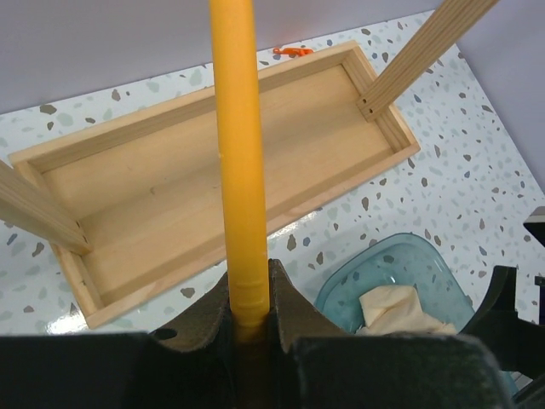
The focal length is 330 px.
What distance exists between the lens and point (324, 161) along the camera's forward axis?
577mm

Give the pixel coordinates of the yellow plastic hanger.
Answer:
(234,128)

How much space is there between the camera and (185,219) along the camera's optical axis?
0.487 metres

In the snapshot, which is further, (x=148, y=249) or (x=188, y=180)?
(x=188, y=180)

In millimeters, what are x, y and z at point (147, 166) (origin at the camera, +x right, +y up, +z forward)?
(-193, 60, 491)

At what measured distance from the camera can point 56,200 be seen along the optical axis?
0.446 metres

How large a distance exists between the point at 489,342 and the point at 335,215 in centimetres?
29.3

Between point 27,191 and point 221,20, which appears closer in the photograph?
point 221,20

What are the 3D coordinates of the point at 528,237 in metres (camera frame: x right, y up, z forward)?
(0.512, -0.061, 0.671)

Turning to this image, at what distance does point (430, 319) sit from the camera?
497mm

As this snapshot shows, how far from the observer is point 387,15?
69.7cm

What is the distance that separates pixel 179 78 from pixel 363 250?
0.420 m

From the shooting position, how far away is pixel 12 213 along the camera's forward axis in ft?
0.794

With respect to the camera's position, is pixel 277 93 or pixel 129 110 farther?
pixel 277 93

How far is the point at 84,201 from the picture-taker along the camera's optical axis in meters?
0.455

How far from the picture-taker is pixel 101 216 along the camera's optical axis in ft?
1.501

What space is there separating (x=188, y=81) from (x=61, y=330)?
0.409 m
